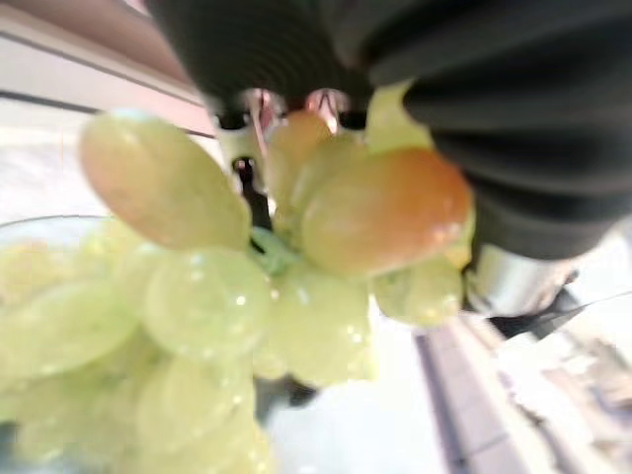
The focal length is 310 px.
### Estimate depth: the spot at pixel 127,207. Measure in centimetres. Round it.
7 cm

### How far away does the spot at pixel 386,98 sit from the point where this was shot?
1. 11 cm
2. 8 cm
2

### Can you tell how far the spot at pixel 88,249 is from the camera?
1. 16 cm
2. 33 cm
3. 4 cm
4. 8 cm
4

